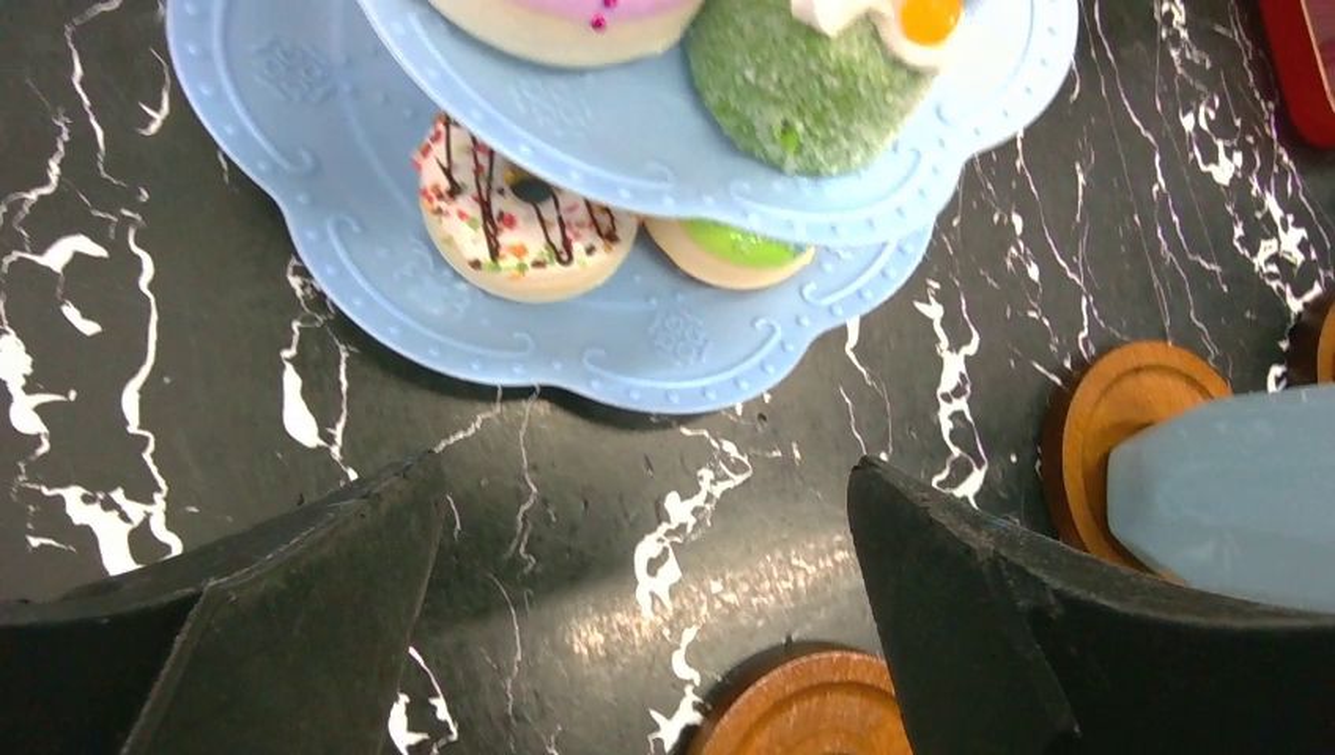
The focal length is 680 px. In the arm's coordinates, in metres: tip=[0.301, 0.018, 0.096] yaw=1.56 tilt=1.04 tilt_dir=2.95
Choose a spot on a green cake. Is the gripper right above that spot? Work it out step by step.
Green cake: pixel (808, 95)
Spot straight below the gripper: (576, 468)
Gap right in the picture: about 0.022 m
Gap up in the picture: about 0.069 m
Picture right, in the arm's axes = (cos(yaw), sin(yaw)) = (cos(1.56), sin(1.56)) = (0.011, 1.000)
Picture up, in the arm's axes = (-sin(yaw), cos(yaw)) = (-1.000, 0.011)
Move = gap right * picture right + gap up * picture up = 0.022 * (0.011, 1.000) + 0.069 * (-1.000, 0.011) = (-0.069, 0.023) m
New position = tip + move = (0.301, 0.018) + (-0.069, 0.023) = (0.232, 0.041) m
Distance to move = sqrt((-0.069)^2 + 0.023^2) = 0.073 m
Lined up (within 0.02 m)? 0.073 >= 0.02, so no
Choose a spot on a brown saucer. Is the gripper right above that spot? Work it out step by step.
Brown saucer: pixel (1151, 378)
Spot straight below the gripper: (576, 468)
Gap right in the picture: about 0.248 m
Gap up in the picture: about 0.039 m
Picture right, in the arm's axes = (cos(yaw), sin(yaw)) = (cos(1.56), sin(1.56)) = (0.011, 1.000)
Picture up, in the arm's axes = (-sin(yaw), cos(yaw)) = (-1.000, 0.011)
Move = gap right * picture right + gap up * picture up = 0.248 * (0.011, 1.000) + 0.039 * (-1.000, 0.011) = (-0.036, 0.248) m
New position = tip + move = (0.301, 0.018) + (-0.036, 0.248) = (0.265, 0.266) m
Distance to move = sqrt((-0.036)^2 + 0.248^2) = 0.251 m
Lined up (within 0.02 m)? 0.251 >= 0.02, so no
